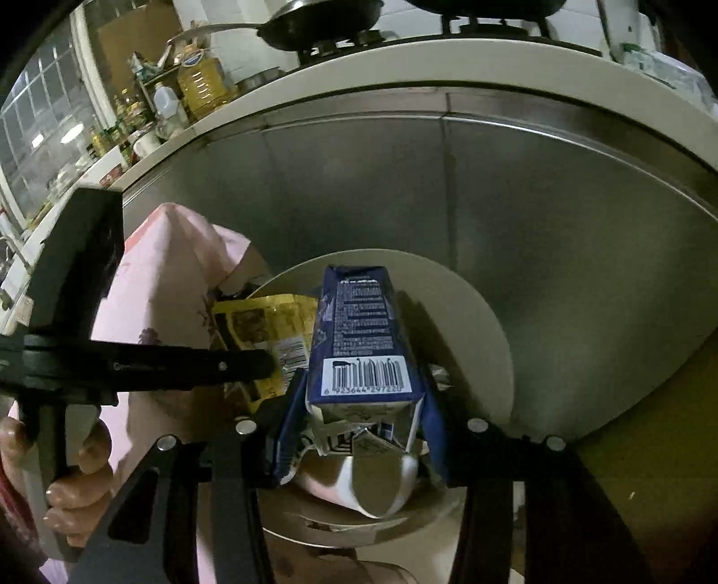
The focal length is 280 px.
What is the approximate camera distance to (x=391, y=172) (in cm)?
33.2

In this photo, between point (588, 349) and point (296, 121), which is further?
point (296, 121)

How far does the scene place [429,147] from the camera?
266 millimetres

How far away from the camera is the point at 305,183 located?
478 mm

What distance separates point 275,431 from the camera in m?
0.072

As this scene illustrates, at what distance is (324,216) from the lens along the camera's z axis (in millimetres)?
514

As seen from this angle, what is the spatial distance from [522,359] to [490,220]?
0.842 ft

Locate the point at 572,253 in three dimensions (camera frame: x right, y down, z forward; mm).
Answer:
(227, -55, 226)

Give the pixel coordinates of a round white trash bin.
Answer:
(493,324)

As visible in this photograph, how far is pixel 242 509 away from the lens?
0.044 m

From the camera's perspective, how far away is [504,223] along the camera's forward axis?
0.268 metres

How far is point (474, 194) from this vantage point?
0.892 feet

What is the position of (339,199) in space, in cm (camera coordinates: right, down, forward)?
(-3.6, -18.2, 44.8)

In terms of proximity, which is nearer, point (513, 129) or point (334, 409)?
point (334, 409)

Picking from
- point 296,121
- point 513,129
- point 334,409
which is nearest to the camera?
point 334,409

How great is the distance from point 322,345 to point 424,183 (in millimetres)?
277

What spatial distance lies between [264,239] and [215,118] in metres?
0.417

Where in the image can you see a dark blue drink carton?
(359,314)

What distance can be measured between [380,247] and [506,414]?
393 millimetres

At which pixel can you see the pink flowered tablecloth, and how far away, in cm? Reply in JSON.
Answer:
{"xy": [170, 279], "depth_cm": 24.2}

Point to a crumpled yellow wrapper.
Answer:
(265,327)
